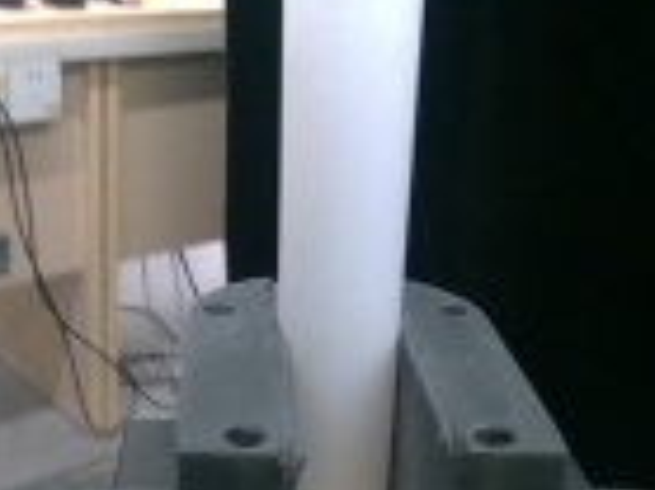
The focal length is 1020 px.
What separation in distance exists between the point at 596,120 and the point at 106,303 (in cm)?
81.5

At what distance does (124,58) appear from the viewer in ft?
5.15

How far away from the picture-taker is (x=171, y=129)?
1671mm

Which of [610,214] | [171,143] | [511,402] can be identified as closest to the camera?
[511,402]

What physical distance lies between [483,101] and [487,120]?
0.03 metres

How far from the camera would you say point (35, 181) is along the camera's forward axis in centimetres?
152.6

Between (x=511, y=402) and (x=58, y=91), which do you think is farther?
(x=58, y=91)

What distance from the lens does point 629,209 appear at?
1.34 meters

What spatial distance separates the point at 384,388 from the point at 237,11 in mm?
1311

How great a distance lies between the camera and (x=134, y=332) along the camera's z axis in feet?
6.46

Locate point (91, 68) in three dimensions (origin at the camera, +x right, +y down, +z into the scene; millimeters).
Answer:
(-360, -268, 1541)

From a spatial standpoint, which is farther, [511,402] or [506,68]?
[506,68]

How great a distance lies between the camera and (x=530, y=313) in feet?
4.86

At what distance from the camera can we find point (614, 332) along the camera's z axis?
4.553 feet

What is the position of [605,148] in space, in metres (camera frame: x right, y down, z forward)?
(0.347, -0.120, 1.347)

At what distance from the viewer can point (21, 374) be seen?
1.90m

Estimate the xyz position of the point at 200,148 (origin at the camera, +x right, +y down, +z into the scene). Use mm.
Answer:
(-217, -162, 1722)

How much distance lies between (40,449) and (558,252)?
89.4 centimetres

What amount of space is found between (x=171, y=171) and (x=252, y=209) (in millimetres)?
284

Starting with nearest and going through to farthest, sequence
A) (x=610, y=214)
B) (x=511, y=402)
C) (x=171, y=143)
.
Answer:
(x=511, y=402) → (x=610, y=214) → (x=171, y=143)

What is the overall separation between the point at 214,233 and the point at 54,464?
0.49 meters

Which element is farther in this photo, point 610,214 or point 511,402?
point 610,214

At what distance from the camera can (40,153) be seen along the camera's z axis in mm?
1517
